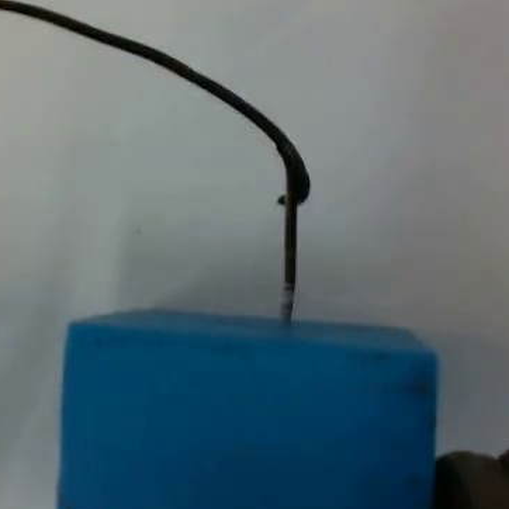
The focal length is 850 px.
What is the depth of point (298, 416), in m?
0.11
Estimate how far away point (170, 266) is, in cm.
16.8
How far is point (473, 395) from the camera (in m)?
0.16
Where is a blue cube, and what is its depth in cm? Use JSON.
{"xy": [248, 456], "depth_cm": 11.0}
